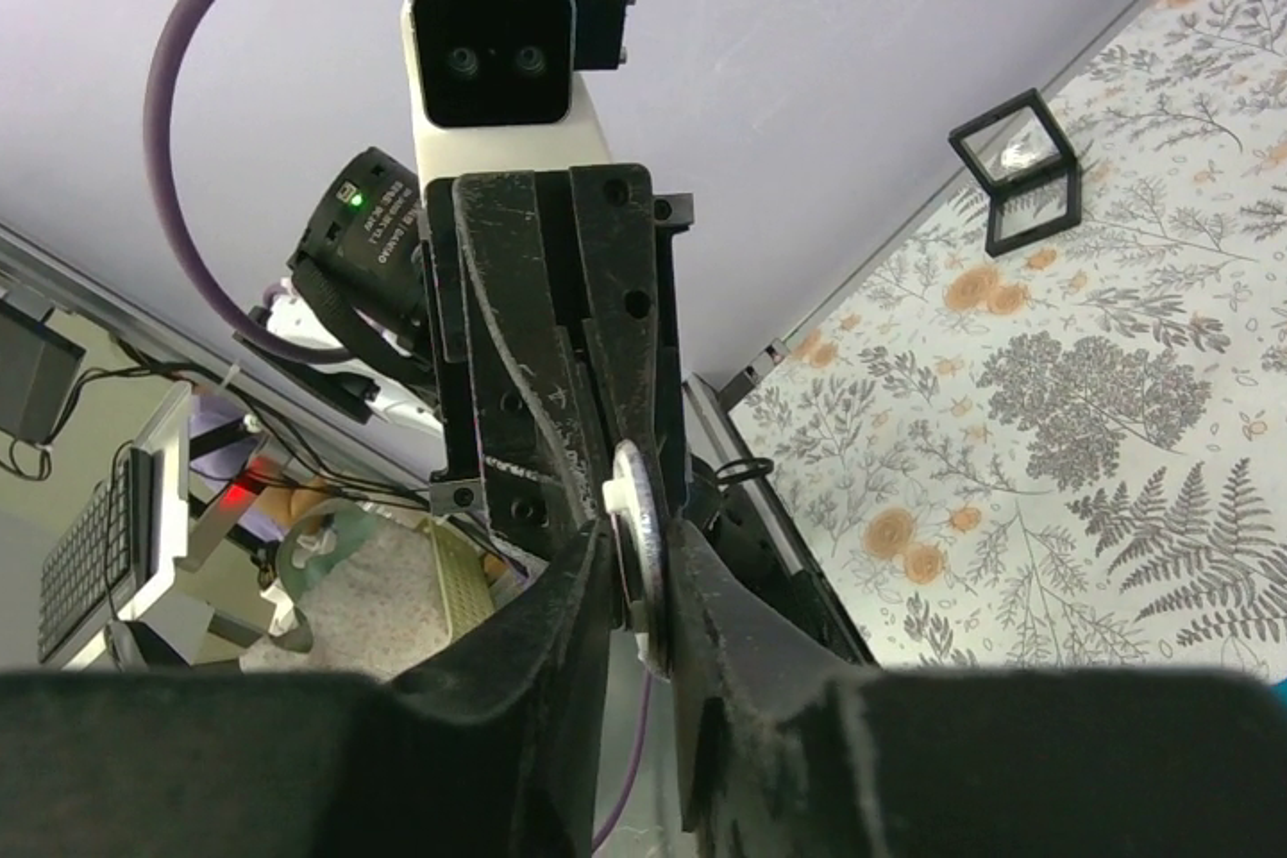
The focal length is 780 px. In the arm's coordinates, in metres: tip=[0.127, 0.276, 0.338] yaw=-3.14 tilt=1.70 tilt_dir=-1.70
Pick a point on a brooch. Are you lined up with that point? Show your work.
Brooch: pixel (637, 521)
Spot straight below the gripper: (637, 532)
Offset right in the image ≈ 0.005 m
Offset up in the image ≈ -0.004 m
Image right, in the arm's axes = (cos(yaw), sin(yaw)) = (cos(-3.14), sin(-3.14)) = (-1.000, -0.002)
Image up, in the arm's axes = (-sin(yaw), cos(yaw)) = (0.002, -1.000)
Move = offset right × image right + offset up × image up = 0.005 × (-1.000, -0.002) + (-0.004) × (0.002, -1.000) = (-0.005, 0.004) m
Target = tip + move = (0.127, 0.276) + (-0.005, 0.004) = (0.122, 0.280) m
Distance to move = √((-0.005)² + 0.004²) = 0.006 m
Lined up (within 0.02 m)? 0.006 < 0.02, so yes
